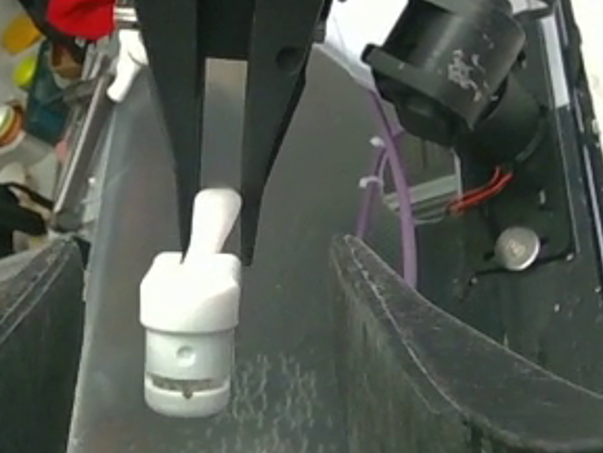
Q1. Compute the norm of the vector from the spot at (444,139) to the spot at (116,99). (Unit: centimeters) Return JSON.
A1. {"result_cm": 52.4}

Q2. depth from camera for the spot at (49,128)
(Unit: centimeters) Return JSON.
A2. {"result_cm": 230.1}

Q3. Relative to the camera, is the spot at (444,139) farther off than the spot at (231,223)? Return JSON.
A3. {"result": true}

